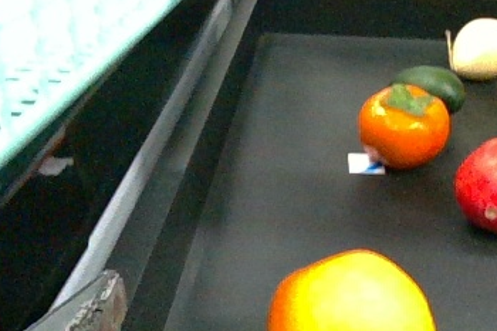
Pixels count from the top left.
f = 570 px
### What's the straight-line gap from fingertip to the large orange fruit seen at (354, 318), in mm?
212

